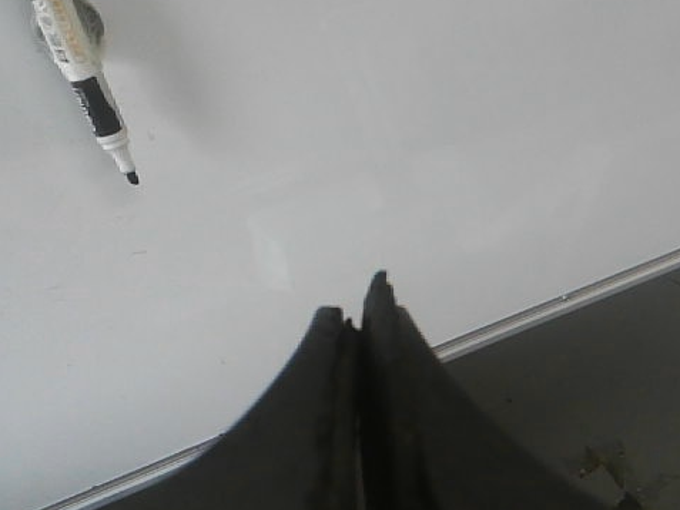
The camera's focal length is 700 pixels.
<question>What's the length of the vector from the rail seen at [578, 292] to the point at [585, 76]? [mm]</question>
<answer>175 mm</answer>
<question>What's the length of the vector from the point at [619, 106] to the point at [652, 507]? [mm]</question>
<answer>877 mm</answer>
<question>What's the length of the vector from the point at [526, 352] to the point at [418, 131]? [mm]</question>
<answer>884 mm</answer>
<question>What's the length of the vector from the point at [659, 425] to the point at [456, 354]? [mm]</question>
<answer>801 mm</answer>
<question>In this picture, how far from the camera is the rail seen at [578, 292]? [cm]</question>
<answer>52.4 cm</answer>
